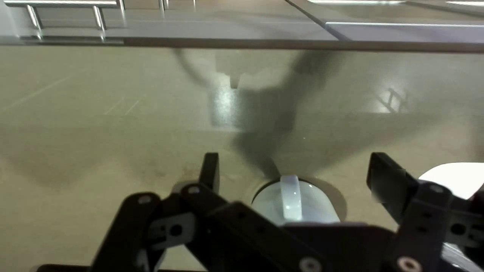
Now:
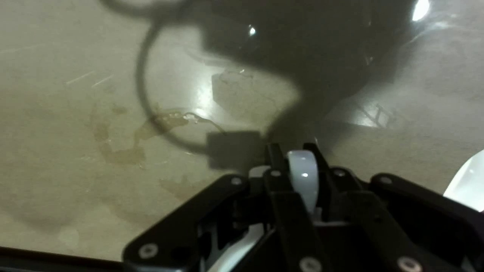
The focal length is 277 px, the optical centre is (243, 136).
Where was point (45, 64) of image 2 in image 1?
[110, 154]
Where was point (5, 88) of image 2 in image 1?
[86, 170]
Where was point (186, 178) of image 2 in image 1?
hidden
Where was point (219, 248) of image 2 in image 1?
on the gripper
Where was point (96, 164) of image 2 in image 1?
hidden
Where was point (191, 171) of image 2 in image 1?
hidden
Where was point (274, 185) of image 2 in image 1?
on the gripper
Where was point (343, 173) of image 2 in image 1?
on the gripper
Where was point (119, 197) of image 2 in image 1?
hidden
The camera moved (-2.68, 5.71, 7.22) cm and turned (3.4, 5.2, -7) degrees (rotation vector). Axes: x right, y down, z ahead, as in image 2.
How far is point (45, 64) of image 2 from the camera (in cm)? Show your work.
Match in image 1: (110, 154)
Lens distortion: small
Without the rotation = (110, 154) rotated by (-3.4, -5.2, 7) degrees = (75, 153)
Parallax in y = 153 - 64 = 89 px
Pixels from centre = 153 - 136 = 17 px
Depth = (focal length * move down - pixels from centre * move ahead) / parallax = (277 * 5.71 - 17 * 7.22) / 89 = (1581.67 - 122.74) / 89 = 1458.93 / 89 = 16.4 cm
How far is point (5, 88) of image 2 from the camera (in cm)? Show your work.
Match in image 1: (86, 170)
Lens distortion: small
Without the rotation = (86, 170) rotated by (-3.4, -5.2, 7) degrees = (45, 167)
Parallax in y = 167 - 88 = 79 px
Pixels from centre = 167 - 136 = 31 px
Depth = (focal length * move down - pixels from centre * move ahead) / parallax = (277 * 5.71 - 31 * 7.22) / 79 = (1581.67 - 223.82) / 79 = 1357.85 / 79 = 17.2 cm
